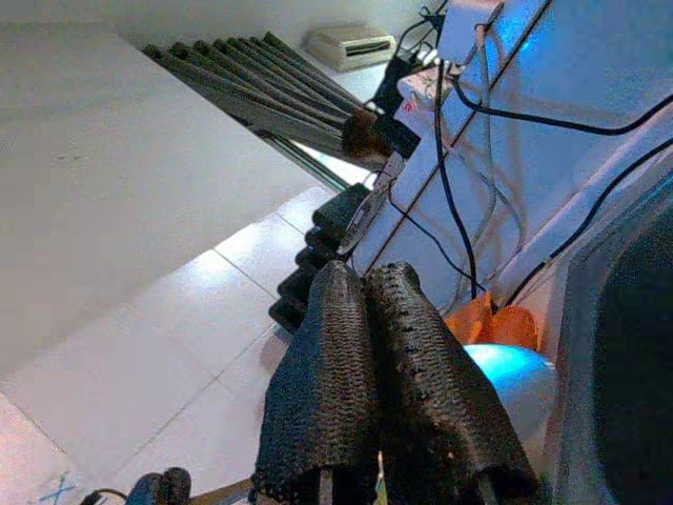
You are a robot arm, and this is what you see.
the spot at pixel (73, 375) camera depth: 0.79 meters.
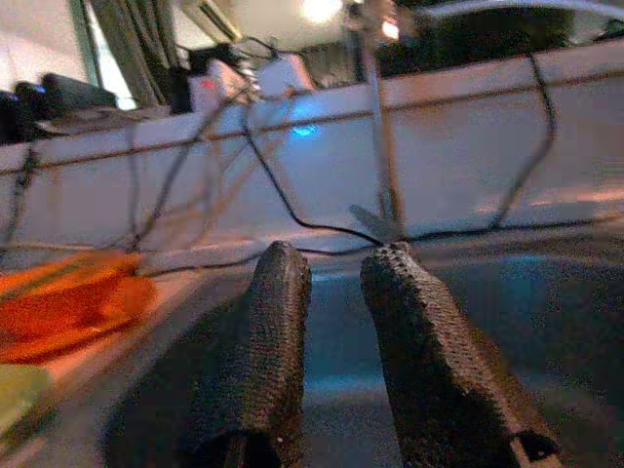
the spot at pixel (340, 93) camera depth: 0.50 meters.
